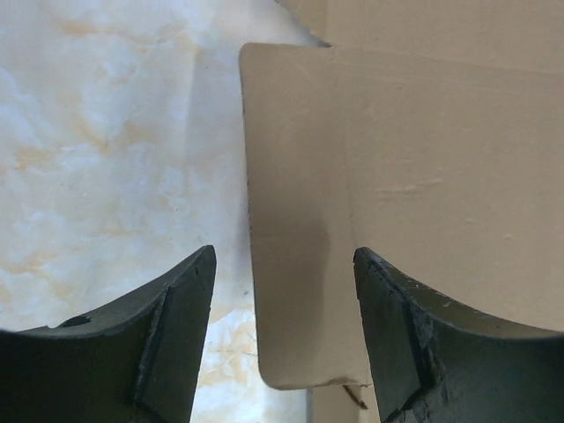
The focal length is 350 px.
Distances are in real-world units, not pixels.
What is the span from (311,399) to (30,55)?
269mm

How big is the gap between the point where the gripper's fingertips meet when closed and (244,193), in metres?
0.074

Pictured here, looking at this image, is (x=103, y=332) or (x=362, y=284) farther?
(x=362, y=284)

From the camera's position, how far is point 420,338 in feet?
0.255

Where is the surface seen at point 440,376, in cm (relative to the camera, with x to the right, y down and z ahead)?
(3.1, 3.3, 6.8)

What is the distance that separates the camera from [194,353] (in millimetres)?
117

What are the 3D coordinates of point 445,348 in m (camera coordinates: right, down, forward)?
(0.030, 0.026, 0.065)

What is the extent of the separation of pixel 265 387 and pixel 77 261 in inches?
5.66

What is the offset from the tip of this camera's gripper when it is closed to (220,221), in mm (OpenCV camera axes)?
(-41, -13, 61)

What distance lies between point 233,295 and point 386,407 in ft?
0.428

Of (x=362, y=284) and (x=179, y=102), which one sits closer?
(x=362, y=284)

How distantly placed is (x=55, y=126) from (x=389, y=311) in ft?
0.621

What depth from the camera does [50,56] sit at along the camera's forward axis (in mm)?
177

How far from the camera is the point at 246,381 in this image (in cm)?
22.7

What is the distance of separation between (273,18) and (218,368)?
0.723 ft

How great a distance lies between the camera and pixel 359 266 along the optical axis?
141 mm

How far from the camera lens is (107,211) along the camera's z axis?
0.634ft

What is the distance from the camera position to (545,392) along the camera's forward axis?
45mm

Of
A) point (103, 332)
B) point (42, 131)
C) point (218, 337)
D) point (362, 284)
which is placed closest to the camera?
point (103, 332)

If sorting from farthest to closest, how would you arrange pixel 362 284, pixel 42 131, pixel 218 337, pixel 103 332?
pixel 218 337 → pixel 42 131 → pixel 362 284 → pixel 103 332

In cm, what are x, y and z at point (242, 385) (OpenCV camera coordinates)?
(-2.9, 11.5, 22.7)

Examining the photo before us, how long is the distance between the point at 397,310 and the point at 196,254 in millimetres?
80

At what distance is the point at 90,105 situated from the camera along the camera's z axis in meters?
0.185

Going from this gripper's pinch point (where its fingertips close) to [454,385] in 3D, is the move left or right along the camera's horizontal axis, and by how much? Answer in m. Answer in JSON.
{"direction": "right", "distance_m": 0.030}

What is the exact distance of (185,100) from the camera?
7.73 inches

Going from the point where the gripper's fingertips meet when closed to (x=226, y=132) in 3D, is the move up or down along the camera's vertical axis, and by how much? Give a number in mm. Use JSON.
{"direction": "up", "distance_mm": 66}

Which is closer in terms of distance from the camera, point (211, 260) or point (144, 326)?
point (144, 326)
